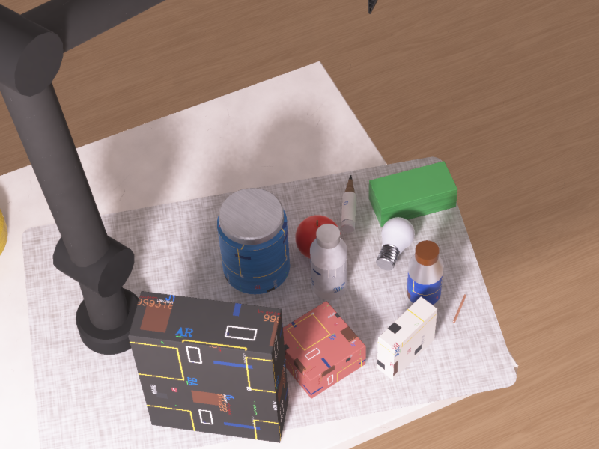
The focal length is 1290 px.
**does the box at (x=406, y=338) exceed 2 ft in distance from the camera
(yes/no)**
Yes

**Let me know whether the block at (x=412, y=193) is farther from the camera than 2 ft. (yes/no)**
Yes

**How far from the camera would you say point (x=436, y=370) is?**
5.4 ft

